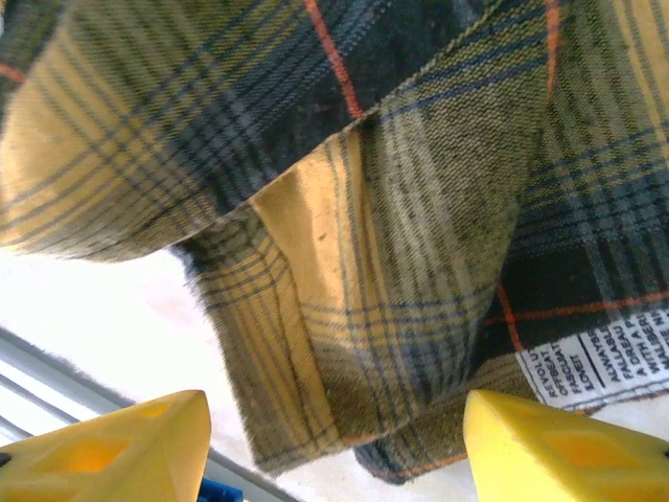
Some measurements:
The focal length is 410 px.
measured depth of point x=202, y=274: 10.1 cm
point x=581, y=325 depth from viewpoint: 9.4 cm
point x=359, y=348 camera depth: 8.7 cm
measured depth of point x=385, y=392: 9.1 cm
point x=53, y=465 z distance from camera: 6.3 cm
